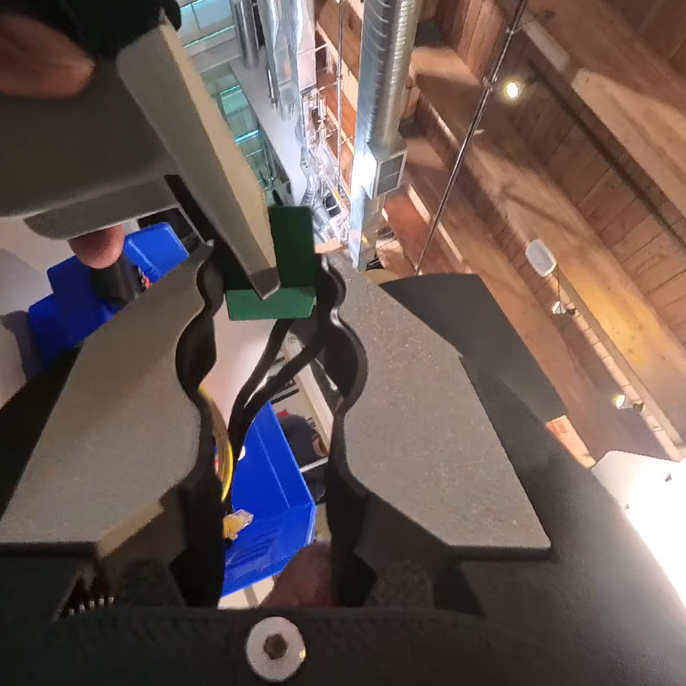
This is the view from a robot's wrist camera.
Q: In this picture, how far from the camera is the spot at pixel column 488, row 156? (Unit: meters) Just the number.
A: 4.009
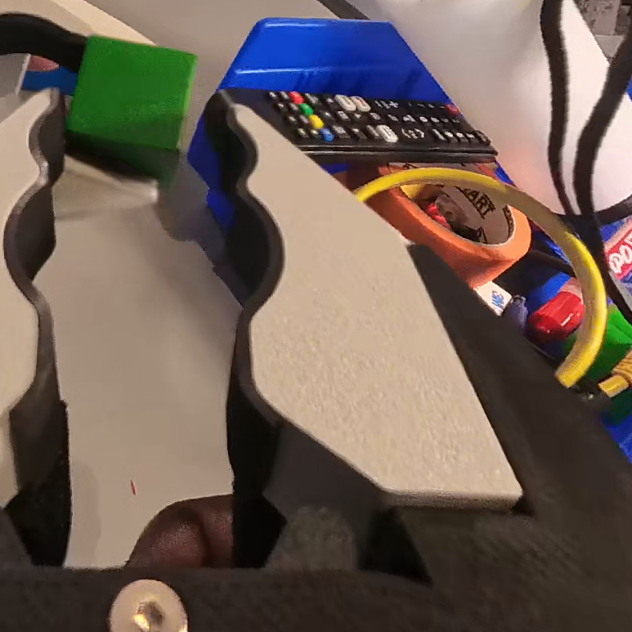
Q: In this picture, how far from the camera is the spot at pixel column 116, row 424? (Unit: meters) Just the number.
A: 0.238
